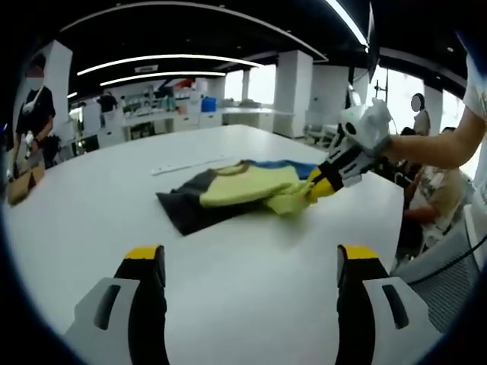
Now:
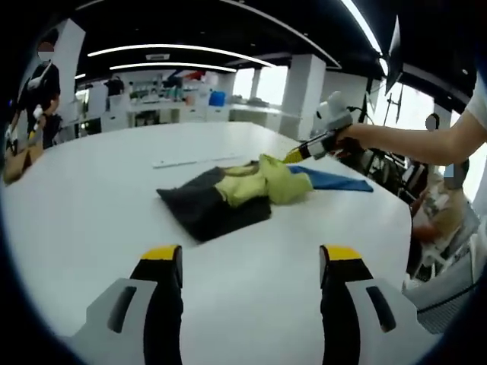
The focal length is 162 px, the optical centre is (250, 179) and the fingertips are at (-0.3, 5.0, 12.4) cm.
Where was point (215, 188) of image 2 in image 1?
[208, 188]
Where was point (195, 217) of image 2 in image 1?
[191, 216]
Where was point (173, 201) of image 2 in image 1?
[170, 203]
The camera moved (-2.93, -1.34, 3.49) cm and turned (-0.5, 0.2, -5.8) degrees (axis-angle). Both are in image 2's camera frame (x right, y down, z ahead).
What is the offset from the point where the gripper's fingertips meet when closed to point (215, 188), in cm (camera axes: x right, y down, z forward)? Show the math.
In image 1: (208, 188)
Lens distortion: too large to triangulate
Estimated depth: about 25.7 cm
Right of the camera = (x - centre x) * depth / focal length = (215 - 250) * 25.7 / 162 = -5.6 cm
Down from the camera = (y - centre y) * depth / focal length = (188 - 179) * 25.7 / 162 = 1.4 cm
Offset = (right, down, depth) - fingertips = (-5.6, 1.4, 25.7) - (-0.3, 5.0, 12.4) = (-5.3, -3.6, 13.3) cm
Between the fingers? no
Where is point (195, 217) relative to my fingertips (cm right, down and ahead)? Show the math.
In image 1: (191, 216)
Lens distortion: small
With the camera's turn undone = (191, 216) rotated by (0.5, -0.2, 5.8) degrees = (187, 208)
Parallax in y = 208 - 217 = -9 px, too small to triangulate
Estimated depth: about 22.9 cm
Right of the camera: about -8.3 cm
Down from the camera: about 5.8 cm
Offset = (right, down, depth) - fingertips = (-8.3, 5.8, 22.9) - (-0.3, 5.0, 12.4) = (-8.0, 0.8, 10.5) cm
Between the fingers? no
